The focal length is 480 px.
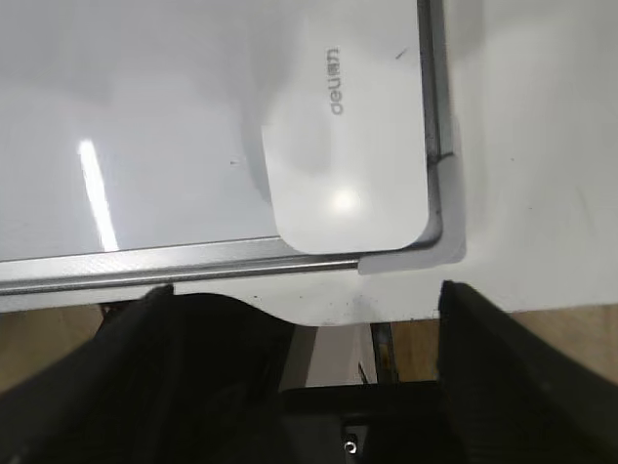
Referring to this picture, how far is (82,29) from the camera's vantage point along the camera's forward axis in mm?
210

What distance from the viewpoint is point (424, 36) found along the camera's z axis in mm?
193

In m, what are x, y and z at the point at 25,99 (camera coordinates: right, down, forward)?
(-0.131, -0.062, 0.222)

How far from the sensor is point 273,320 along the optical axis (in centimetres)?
26.1

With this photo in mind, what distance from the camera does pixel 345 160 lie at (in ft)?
0.590

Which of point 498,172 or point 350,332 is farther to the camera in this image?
point 350,332

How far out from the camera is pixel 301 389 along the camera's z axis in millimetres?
278

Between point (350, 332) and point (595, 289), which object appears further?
point (350, 332)

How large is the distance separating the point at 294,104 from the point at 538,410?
132 millimetres

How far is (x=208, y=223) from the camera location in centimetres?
22.8

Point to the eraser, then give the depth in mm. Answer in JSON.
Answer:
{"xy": [348, 145], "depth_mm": 177}

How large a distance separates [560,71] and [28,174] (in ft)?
0.804

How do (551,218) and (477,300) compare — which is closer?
(477,300)

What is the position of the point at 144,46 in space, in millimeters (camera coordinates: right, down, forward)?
(-72, -81, 208)

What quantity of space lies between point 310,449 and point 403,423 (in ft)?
0.176

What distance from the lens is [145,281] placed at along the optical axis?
24.0cm

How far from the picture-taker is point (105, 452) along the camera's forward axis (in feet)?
0.271

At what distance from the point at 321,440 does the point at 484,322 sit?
0.195 m
